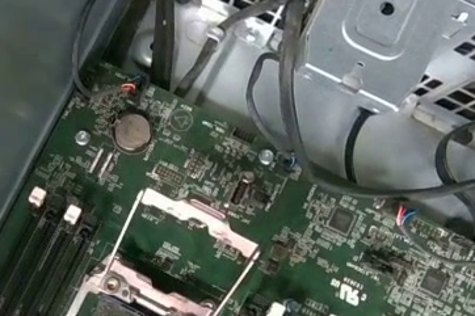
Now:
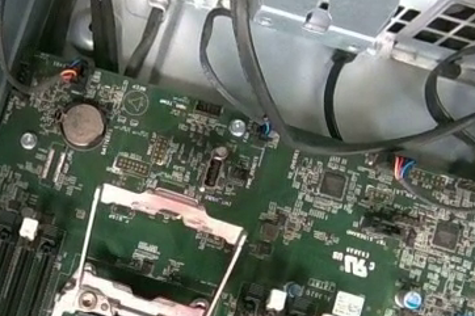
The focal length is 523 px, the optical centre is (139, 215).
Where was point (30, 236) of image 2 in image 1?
[72, 221]
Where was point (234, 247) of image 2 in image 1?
[247, 260]
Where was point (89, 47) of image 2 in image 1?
[147, 64]
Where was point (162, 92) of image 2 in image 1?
[205, 115]
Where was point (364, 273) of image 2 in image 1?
[355, 302]
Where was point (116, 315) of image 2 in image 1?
[134, 301]
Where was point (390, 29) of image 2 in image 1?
[415, 92]
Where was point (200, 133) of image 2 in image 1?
[232, 156]
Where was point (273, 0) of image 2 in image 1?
[317, 60]
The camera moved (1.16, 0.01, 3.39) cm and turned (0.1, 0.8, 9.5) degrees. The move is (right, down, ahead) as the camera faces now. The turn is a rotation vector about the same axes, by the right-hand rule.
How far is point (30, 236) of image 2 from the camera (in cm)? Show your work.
In image 1: (72, 221)
Lens distortion: small
Corrected for the turn = (72, 221) rotated by (-0.1, -0.8, -9.5) degrees = (67, 234)
Parallax in x = 67 - 30 = 37 px
Pixels from centre = 67 - 139 = -72 px
Depth = (focal length · move right - pixels from centre · move ahead) / parallax = (523 · 1.16 - (-72) · 3.39) / 37 = (606.68 - (-244.08)) / 37 = 850.76 / 37 = 23.0 cm
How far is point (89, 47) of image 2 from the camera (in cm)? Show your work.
In image 1: (147, 64)
Lens distortion: small
Corrected for the turn = (147, 64) rotated by (-0.1, -0.8, -9.5) degrees = (115, 66)
Parallax in x = 115 - 89 = 26 px
Pixels from centre = 115 - 139 = -24 px
Depth = (focal length · move right - pixels from centre · move ahead) / parallax = (523 · 1.16 - (-24) · 3.39) / 26 = (606.68 - (-81.36)) / 26 = 688.04 / 26 = 26.5 cm
